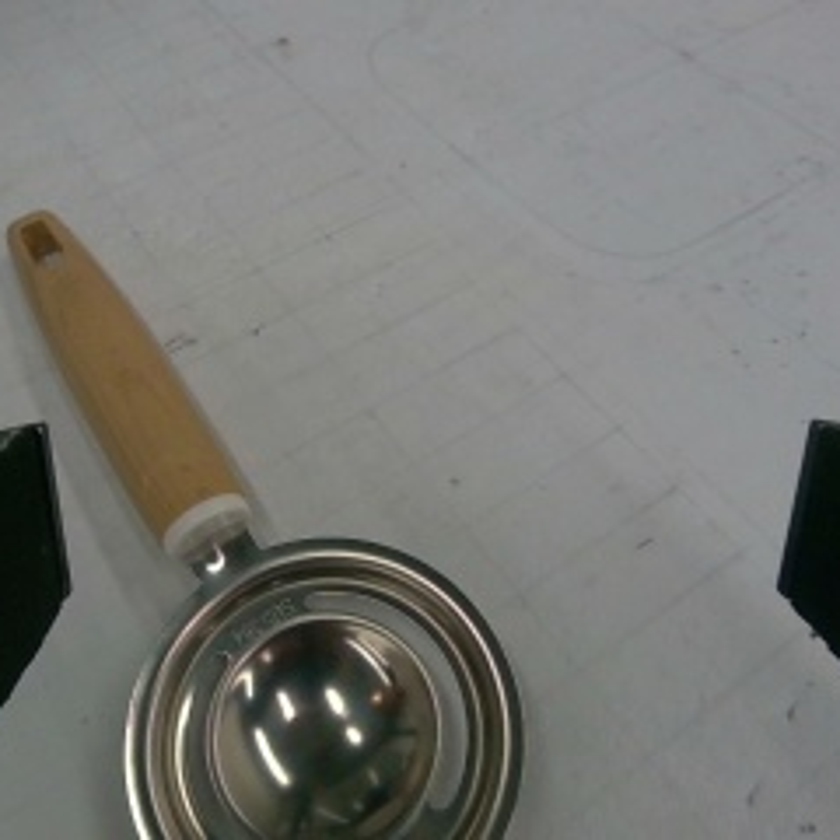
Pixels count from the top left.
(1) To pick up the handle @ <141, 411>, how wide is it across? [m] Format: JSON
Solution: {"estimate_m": 0.022}
